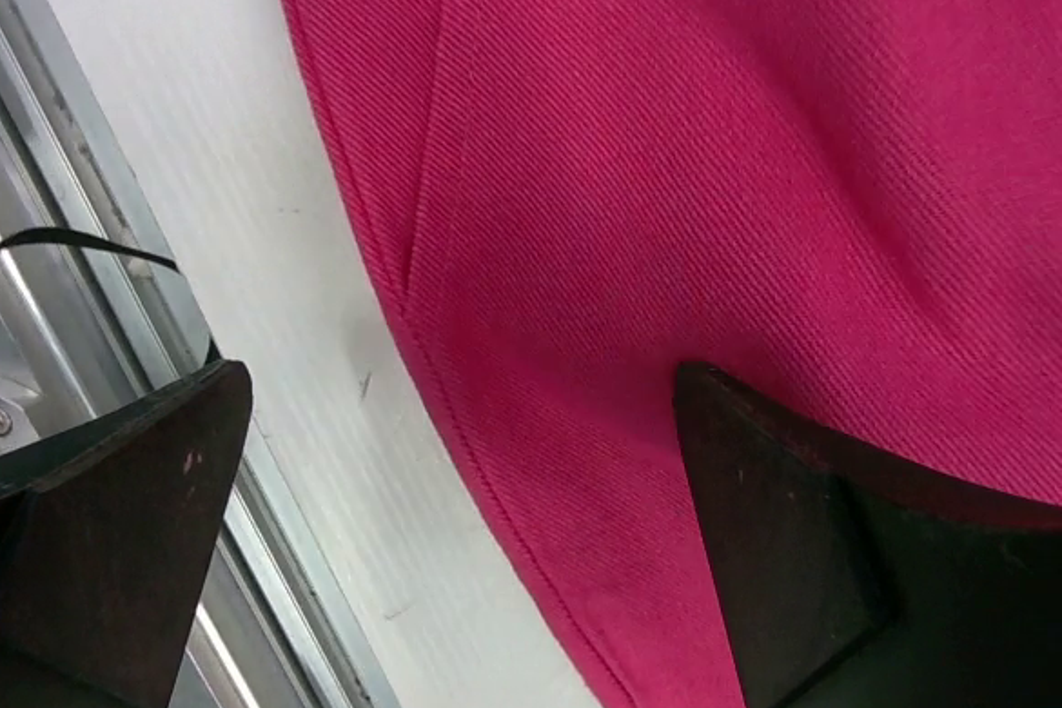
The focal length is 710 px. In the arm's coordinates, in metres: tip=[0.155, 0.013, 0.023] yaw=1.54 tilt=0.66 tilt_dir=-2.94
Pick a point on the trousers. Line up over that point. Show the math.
Trousers: pixel (716, 162)
Where the gripper would land: (473, 352)
Offset right in the image ≈ 0.051 m
Offset up in the image ≈ 0.045 m
Image right, in the arm's axes = (cos(yaw), sin(yaw)) = (cos(1.54), sin(1.54)) = (0.031, 1.000)
Image up, in the arm's axes = (-sin(yaw), cos(yaw)) = (-1.000, 0.031)
Move = offset right × image right + offset up × image up = 0.051 × (0.031, 1.000) + 0.045 × (-1.000, 0.031) = (-0.043, 0.052) m
Target = tip + move = (0.155, 0.013) + (-0.043, 0.052) = (0.112, 0.065) m
Length of the move = √((-0.043)² + 0.052²) = 0.067 m
Lined up before the move (within 0.02 m)? 0.067 ≥ 0.02, so no
